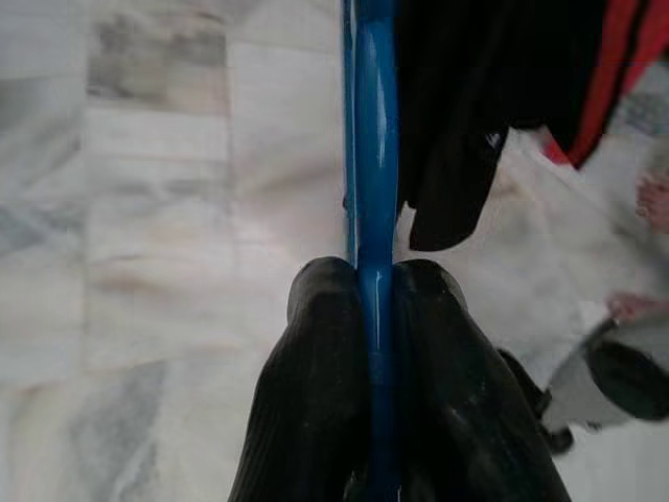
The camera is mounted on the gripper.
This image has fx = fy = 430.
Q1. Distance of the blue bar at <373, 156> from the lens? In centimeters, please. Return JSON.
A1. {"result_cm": 8.5}

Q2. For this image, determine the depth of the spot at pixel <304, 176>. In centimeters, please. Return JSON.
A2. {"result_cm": 84.3}

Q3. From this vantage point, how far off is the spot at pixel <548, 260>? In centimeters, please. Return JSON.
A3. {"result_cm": 84.0}

